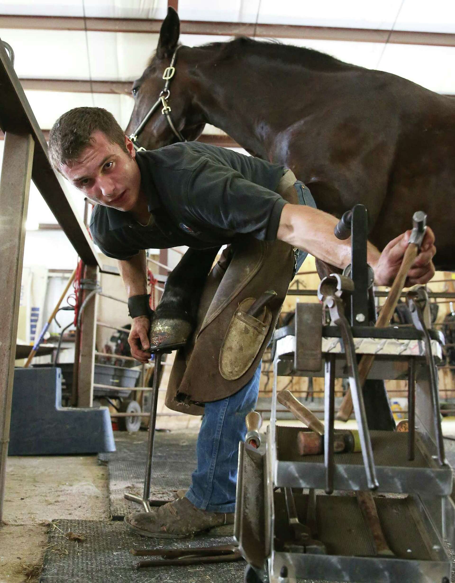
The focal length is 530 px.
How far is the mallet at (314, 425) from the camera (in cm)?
95.2
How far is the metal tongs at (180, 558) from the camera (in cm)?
128.4
